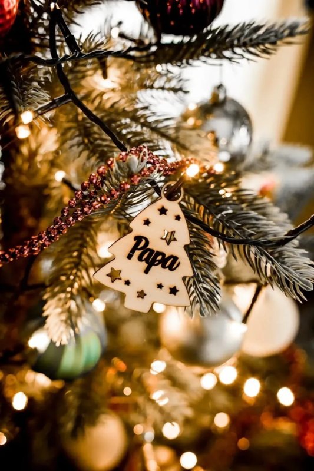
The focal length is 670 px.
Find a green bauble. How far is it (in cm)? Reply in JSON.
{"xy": [71, 351], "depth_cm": 48.1}
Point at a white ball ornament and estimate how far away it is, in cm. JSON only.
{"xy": [203, 335], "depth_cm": 50.3}
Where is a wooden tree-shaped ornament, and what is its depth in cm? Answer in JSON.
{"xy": [151, 257], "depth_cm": 41.9}
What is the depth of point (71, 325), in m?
0.46
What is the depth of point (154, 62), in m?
0.50
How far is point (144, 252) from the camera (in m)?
0.42
